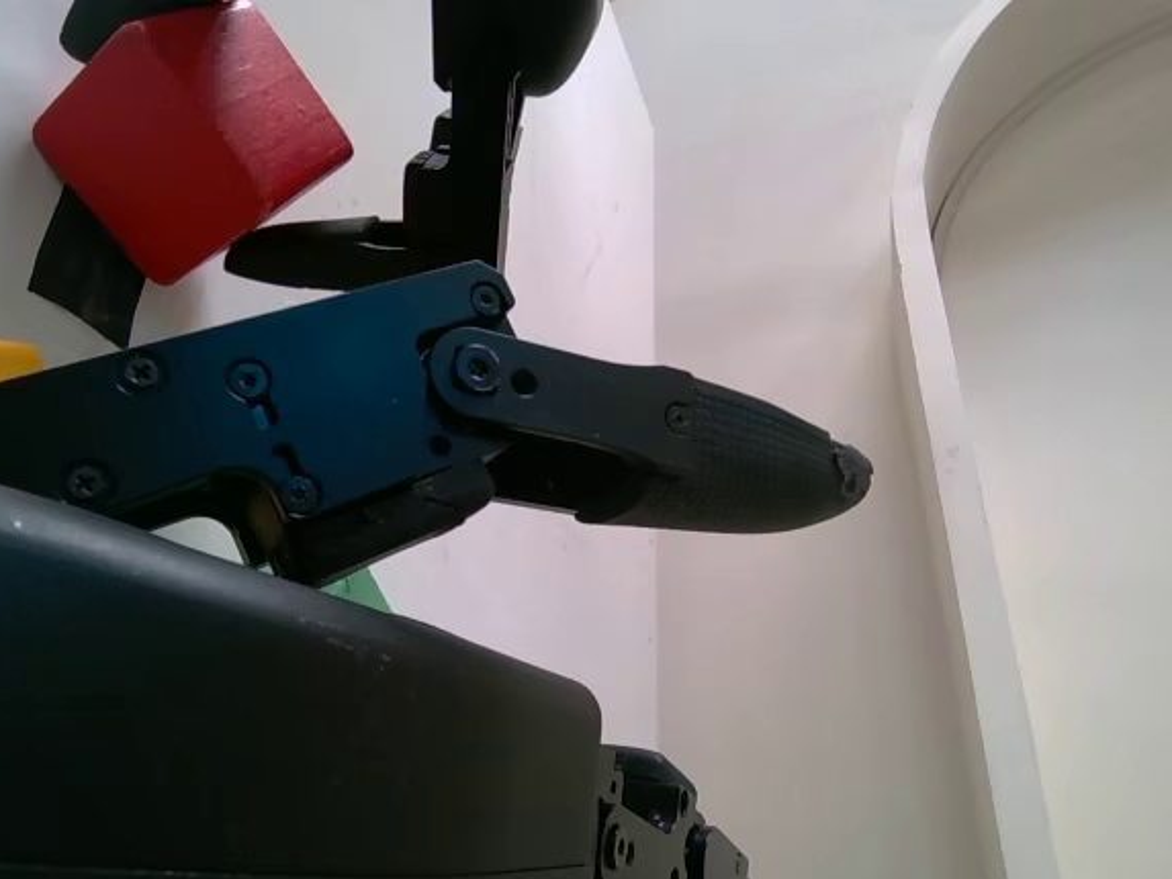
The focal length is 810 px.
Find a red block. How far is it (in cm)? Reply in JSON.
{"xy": [193, 127], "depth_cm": 18.3}
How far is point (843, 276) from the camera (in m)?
0.832
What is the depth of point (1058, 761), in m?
0.656
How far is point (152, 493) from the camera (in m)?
0.078
